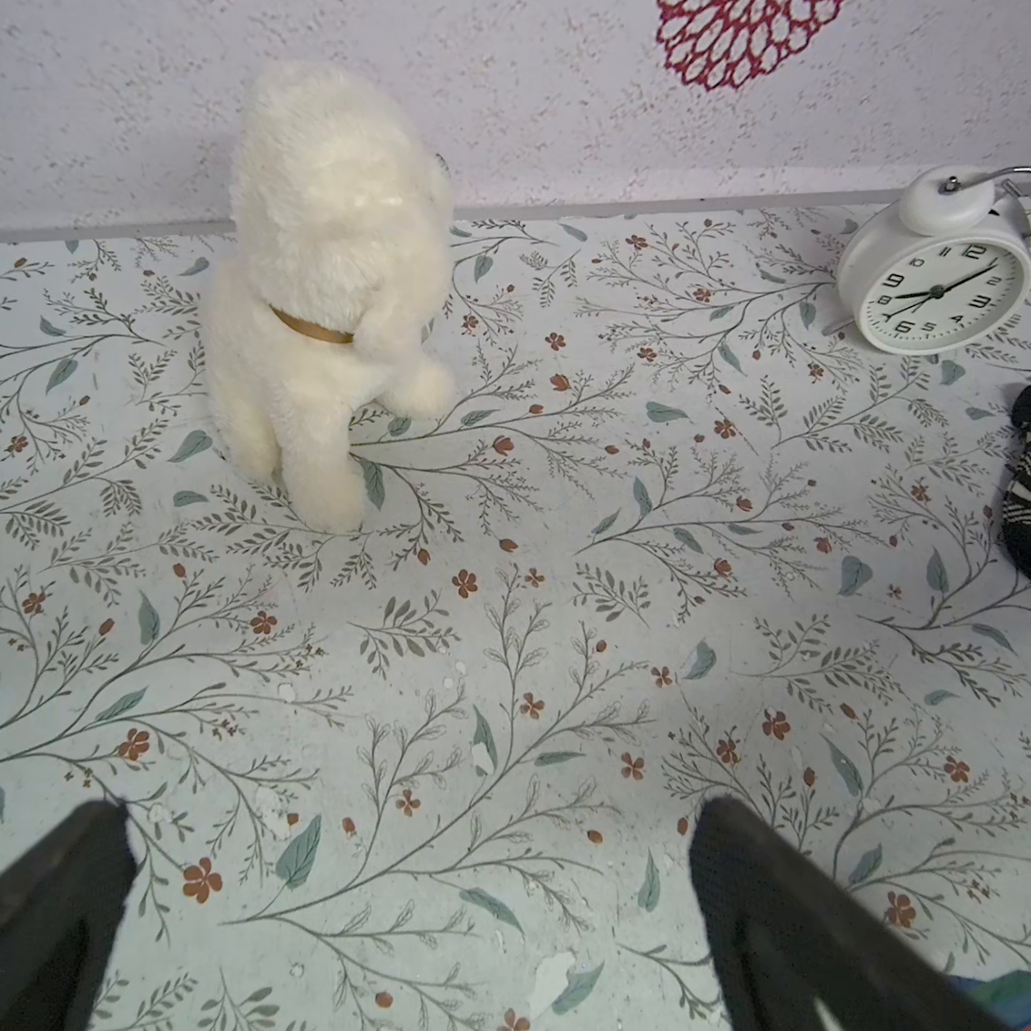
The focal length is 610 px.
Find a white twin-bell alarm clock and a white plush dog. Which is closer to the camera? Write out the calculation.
White twin-bell alarm clock: pixel (933, 277), depth ≈ 43.9 cm
White plush dog: pixel (319, 303), depth ≈ 28.8 cm
Compare the depths: 28.8 < 43.9
Closer: white plush dog
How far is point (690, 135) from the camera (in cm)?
55.7
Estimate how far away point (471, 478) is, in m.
0.42
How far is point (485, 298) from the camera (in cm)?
50.4
